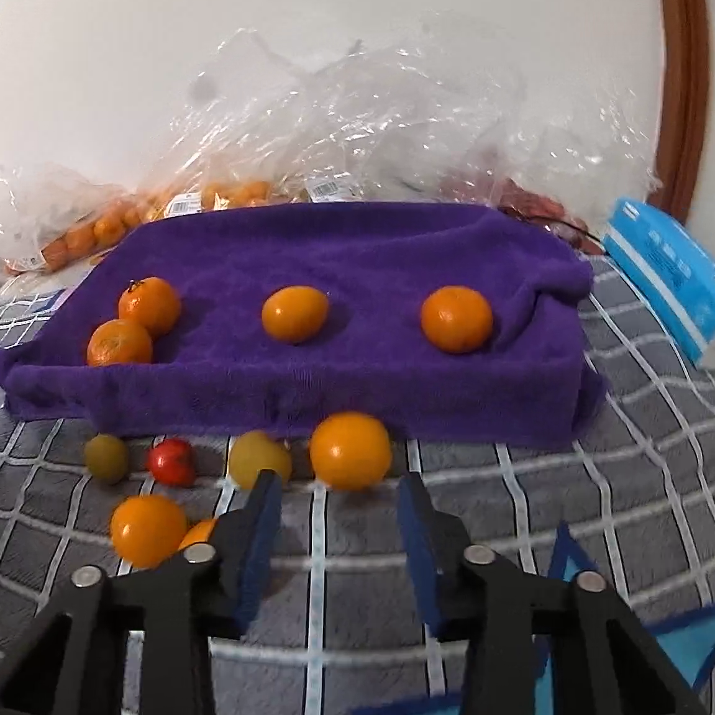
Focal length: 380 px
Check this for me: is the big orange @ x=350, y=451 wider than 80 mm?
No.
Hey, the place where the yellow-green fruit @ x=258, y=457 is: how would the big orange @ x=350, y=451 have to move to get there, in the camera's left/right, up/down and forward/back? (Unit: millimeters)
Left: 38 mm, then down: 4 mm, then forward: 4 mm.
